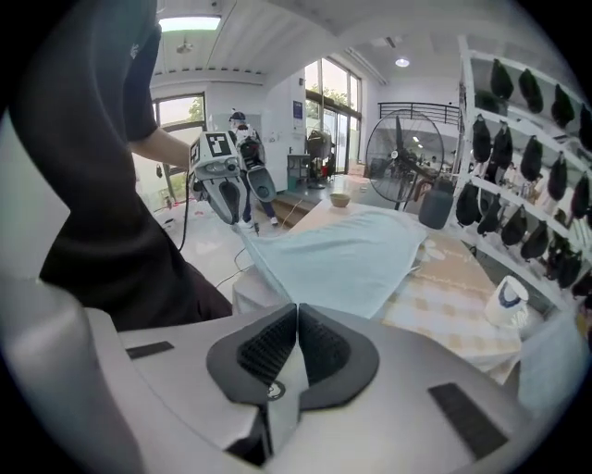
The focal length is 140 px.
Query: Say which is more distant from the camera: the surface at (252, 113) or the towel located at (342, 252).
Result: The surface at (252, 113)
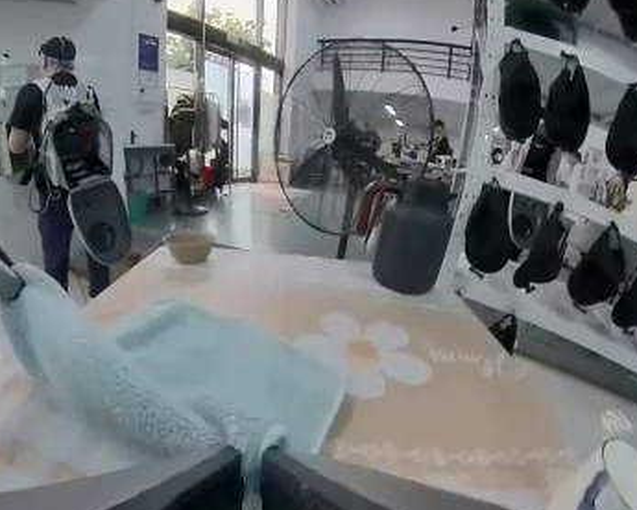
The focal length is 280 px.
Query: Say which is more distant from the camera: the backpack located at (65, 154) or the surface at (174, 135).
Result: The surface at (174, 135)
